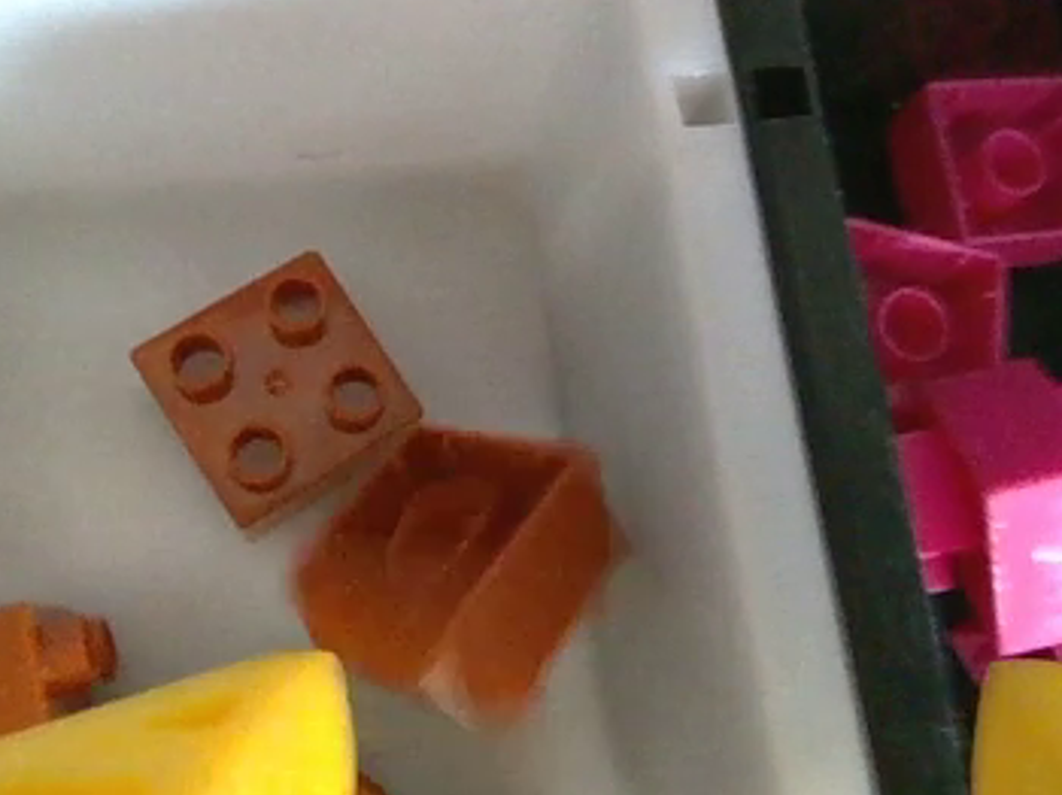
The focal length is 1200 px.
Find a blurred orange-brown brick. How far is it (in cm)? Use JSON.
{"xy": [459, 562], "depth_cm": 15.2}
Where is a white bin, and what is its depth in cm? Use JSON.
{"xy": [250, 1], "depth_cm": 15.3}
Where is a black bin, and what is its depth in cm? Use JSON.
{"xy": [829, 307], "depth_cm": 14.1}
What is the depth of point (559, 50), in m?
0.178
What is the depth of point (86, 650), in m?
0.158
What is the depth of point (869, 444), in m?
0.137
